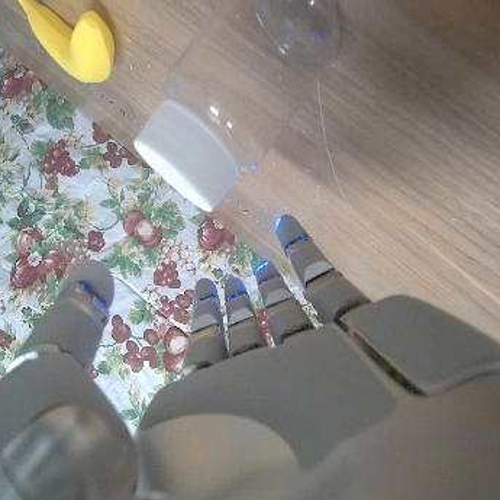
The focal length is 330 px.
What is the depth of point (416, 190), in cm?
16.9
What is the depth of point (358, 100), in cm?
14.6
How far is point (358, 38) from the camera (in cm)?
12.0
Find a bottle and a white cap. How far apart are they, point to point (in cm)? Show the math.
Bottle: pixel (263, 50), depth ≈ 11.6 cm
White cap: pixel (181, 147), depth ≈ 10.7 cm
Difference in the image plane ≈ 4.4 cm
Depth difference = 11.6 - 10.7 = 0.9 cm
Total distance = √(difference in the image plane² + depth difference²) = √(4.4² + 0.9²) = 4.5 cm
